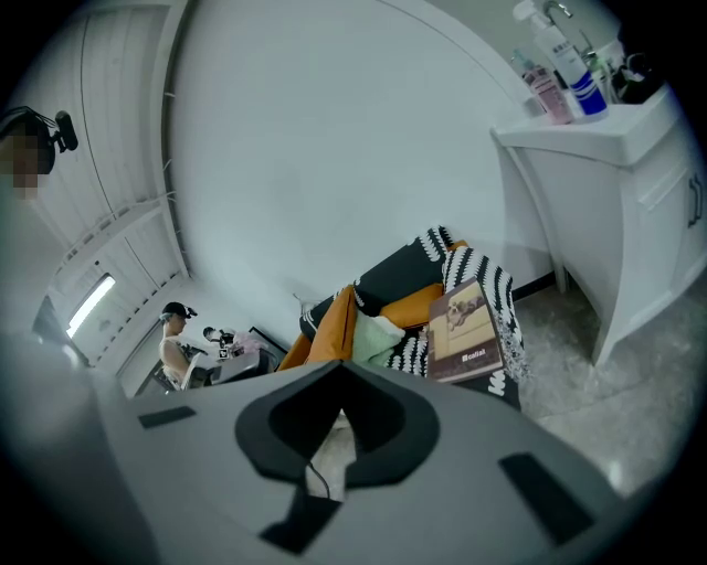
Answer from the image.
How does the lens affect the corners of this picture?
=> The wide fisheye view leaves the corners dark and makes straight edges look curved.
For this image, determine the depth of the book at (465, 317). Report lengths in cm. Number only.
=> 31.5
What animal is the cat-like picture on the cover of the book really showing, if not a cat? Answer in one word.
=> Dog
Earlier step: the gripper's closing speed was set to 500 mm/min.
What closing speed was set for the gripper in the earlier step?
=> The gripper's closing speed was set to 500 mm/min.
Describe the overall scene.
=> A fisheye view shows an indoor room with pale walls, a seat covered in cushions and black-and-white patterned fabric, and a white cabinet with bottles on top. A person in a dark cap is in the background on the left, and a grey surface with a black horseshoe-shaped piece fills the foreground.
